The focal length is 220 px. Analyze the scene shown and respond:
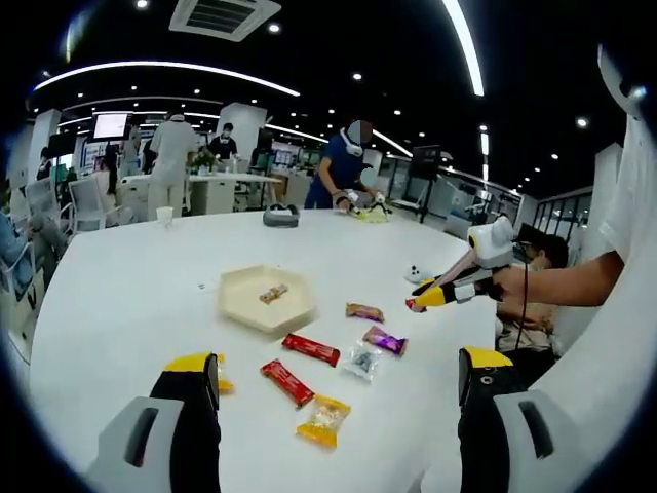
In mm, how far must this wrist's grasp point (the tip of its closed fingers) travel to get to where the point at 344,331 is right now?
300

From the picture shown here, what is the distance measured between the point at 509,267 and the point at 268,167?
13.607ft

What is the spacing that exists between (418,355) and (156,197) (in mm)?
2436

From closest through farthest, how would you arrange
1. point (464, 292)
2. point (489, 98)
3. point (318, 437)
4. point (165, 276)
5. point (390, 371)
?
point (318, 437) < point (464, 292) < point (390, 371) < point (165, 276) < point (489, 98)

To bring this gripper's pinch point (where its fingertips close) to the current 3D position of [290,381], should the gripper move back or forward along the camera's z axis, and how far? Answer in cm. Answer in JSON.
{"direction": "forward", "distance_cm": 13.4}

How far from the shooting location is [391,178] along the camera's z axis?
220.97 inches

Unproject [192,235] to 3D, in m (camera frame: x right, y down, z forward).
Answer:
(-0.505, -0.060, 0.655)

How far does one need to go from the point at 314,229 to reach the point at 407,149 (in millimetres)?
5762

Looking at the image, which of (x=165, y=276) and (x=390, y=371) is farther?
(x=165, y=276)

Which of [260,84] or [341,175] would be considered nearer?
[341,175]

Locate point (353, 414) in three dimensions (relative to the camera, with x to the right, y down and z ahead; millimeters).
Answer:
(26, 220, 235)

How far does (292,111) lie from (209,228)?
5898mm

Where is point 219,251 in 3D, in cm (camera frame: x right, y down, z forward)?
(-35.1, -0.4, 59.8)

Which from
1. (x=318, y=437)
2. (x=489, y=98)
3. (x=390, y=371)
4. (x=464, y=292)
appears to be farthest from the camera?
(x=489, y=98)

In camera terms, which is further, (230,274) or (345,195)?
(345,195)

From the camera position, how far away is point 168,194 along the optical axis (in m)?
1.67

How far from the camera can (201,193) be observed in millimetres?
2387

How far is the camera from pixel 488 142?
328.8cm

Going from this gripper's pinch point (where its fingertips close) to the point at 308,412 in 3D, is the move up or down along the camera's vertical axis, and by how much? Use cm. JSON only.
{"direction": "down", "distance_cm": 15.7}

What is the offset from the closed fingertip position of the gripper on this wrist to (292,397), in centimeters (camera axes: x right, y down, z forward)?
(-5.5, 14.7, 12.0)

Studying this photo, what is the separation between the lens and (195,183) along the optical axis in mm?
2400

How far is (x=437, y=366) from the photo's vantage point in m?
0.34

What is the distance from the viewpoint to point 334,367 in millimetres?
314

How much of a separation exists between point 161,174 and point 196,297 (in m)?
1.98

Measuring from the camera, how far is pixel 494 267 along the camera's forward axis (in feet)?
0.90

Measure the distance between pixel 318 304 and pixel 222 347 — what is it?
0.23 metres

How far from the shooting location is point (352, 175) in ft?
5.44
